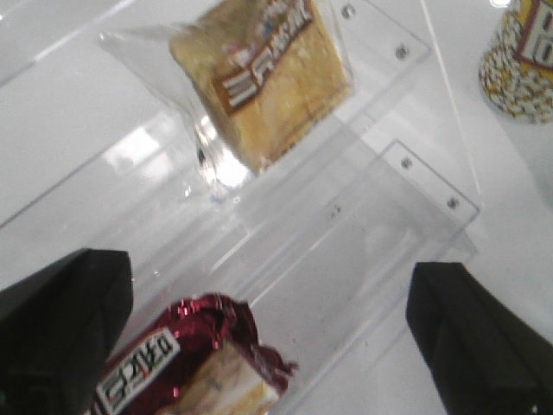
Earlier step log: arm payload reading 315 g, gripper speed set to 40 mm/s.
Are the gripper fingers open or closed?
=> Open, with a wide gap
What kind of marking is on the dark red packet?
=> White printed characters
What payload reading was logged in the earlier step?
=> 315 g
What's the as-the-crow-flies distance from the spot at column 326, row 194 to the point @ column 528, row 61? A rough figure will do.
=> 0.18 m
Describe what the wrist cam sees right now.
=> Clear plastic trays or shelves on a pale surface hold a golden-brown packet and a dark red packet, with a speckled item at the top right and dark gripper fingers at the bottom.
